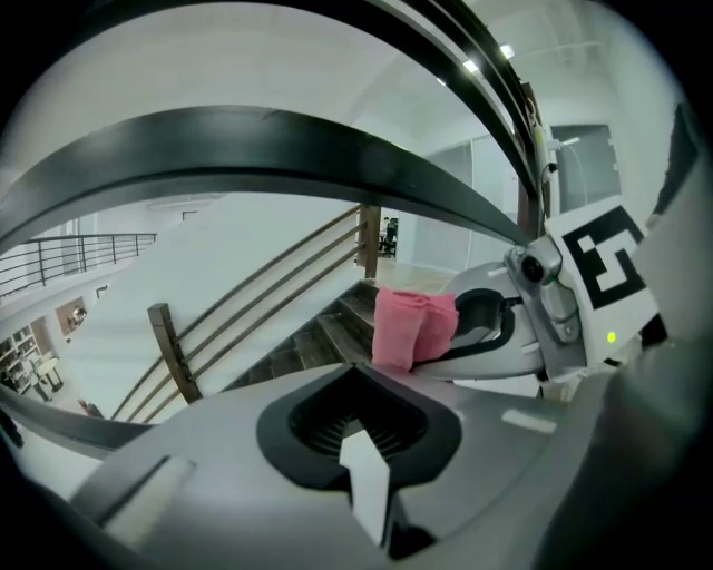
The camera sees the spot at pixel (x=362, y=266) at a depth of 63 inches.
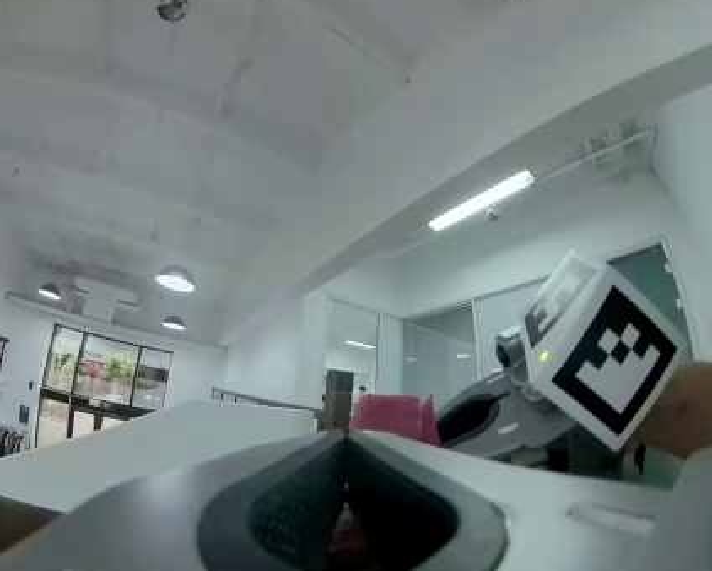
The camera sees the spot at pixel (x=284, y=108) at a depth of 84 inches.
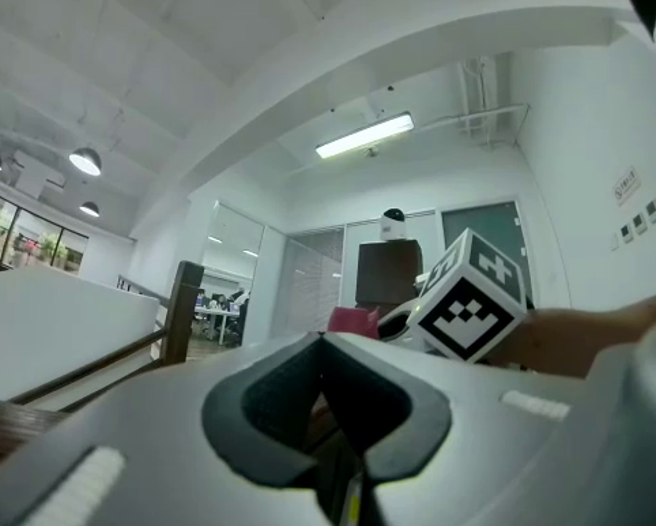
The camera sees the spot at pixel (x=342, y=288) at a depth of 102 inches.
